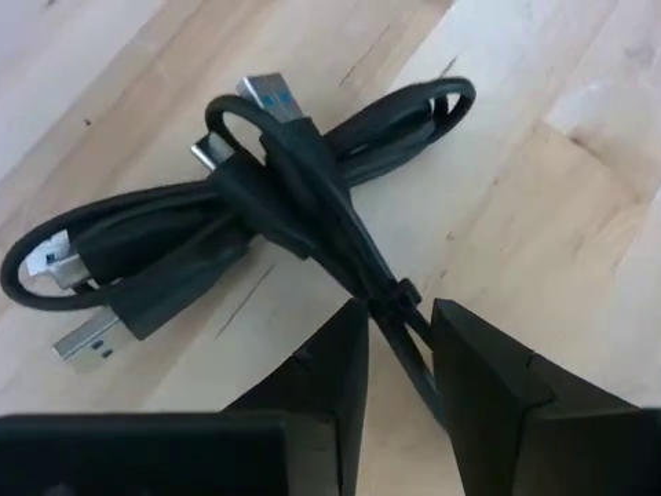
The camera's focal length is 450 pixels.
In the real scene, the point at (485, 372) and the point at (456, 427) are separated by 0.8 in, point to point.
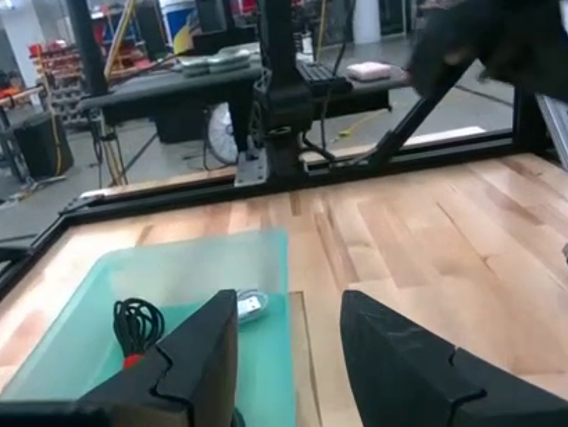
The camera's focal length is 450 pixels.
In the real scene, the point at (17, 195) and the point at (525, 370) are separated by 156.5 in, point to point.
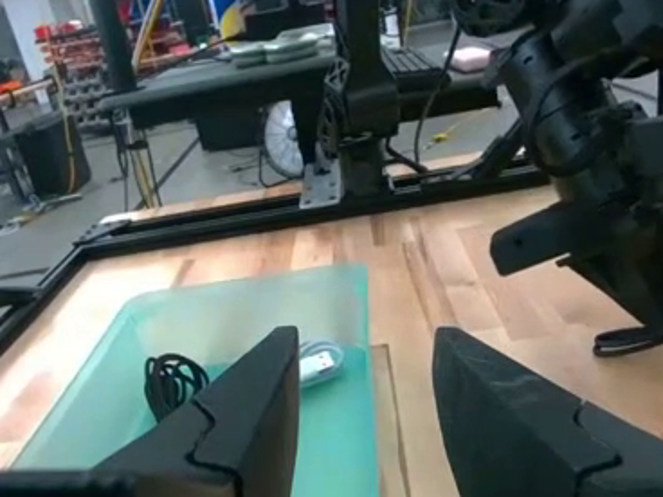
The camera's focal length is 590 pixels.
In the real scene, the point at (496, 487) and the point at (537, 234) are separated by 11.0 in, point to point.
